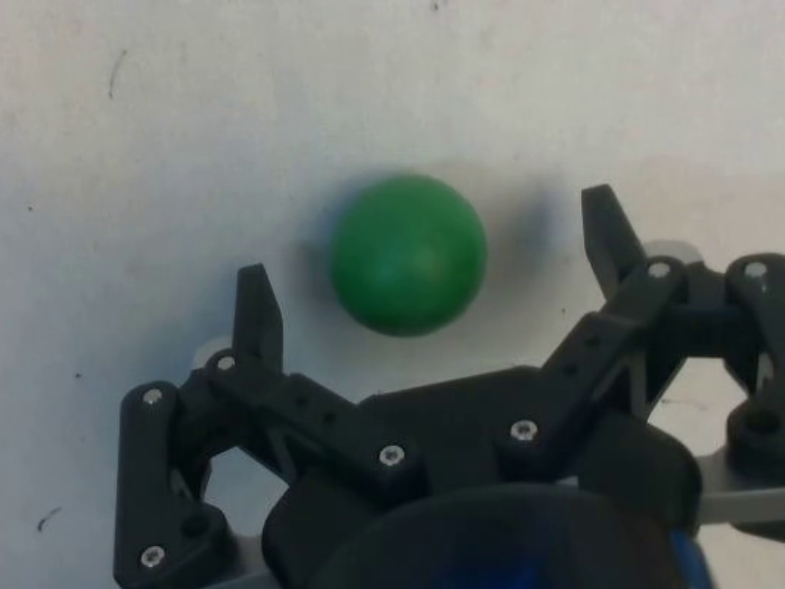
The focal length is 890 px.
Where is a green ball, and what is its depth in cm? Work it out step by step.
Pixel: (409, 253)
Edge pixels: (407, 174), (407, 335)
Apparent size = 335 − 174 = 161 px
Physical size ≈ 4.1 cm
Depth = focal length × physical size ÷ apparent size = 890 × 4.1 ÷ 161 = 22.7 cm
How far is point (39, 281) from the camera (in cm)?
26.1
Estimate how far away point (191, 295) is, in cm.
26.8
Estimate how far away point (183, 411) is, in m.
0.183
